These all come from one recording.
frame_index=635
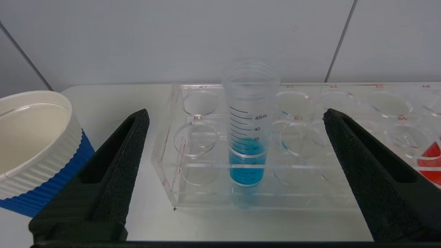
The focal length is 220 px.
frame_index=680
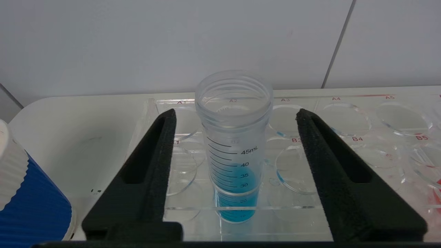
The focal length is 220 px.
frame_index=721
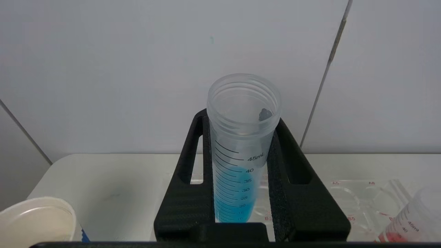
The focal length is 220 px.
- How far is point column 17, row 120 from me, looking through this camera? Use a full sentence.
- The distance from the camera to point column 17, row 120 comes out to 12 inches.
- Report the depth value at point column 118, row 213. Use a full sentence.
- Relative to the camera, point column 118, row 213 sits at a depth of 11 inches.
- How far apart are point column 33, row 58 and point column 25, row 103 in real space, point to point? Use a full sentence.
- The segment joining point column 33, row 58 and point column 25, row 103 has a length of 3 inches.
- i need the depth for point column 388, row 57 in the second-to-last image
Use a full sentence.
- Point column 388, row 57 in the second-to-last image has a depth from the camera of 10 inches.
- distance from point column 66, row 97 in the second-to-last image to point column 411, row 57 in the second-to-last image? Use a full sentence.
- Measured point to point, point column 66, row 97 in the second-to-last image and point column 411, row 57 in the second-to-last image are 17 inches apart.
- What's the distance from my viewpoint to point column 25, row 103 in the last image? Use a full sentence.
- The distance from the camera to point column 25, row 103 in the last image is 12 inches.
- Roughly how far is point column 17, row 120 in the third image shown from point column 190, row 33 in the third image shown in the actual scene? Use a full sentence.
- The distance separating point column 17, row 120 in the third image shown and point column 190, row 33 in the third image shown is roughly 11 inches.
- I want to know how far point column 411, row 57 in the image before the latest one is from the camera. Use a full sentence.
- The distance between the lens and point column 411, row 57 in the image before the latest one is 10 inches.
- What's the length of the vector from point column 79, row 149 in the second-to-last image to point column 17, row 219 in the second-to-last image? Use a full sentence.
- The actual distance between point column 79, row 149 in the second-to-last image and point column 17, row 219 in the second-to-last image is close to 5 inches.
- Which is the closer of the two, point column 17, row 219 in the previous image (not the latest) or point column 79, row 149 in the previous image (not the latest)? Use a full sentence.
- Looking at point column 17, row 219 in the previous image (not the latest) and point column 79, row 149 in the previous image (not the latest), what sits nearer the lens is point column 17, row 219 in the previous image (not the latest).
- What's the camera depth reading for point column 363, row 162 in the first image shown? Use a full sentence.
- Point column 363, row 162 in the first image shown has a depth from the camera of 3 inches.
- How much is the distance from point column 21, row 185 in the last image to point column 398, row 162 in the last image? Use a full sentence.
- The straight-line distance between point column 21, row 185 in the last image and point column 398, row 162 in the last image is 27 inches.
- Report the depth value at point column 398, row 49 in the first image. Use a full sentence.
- The camera is separated from point column 398, row 49 in the first image by 11 inches.
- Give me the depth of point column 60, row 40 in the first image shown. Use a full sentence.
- The camera sees point column 60, row 40 in the first image shown at a depth of 11 inches.
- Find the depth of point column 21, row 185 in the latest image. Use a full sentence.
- The depth of point column 21, row 185 in the latest image is 17 inches.
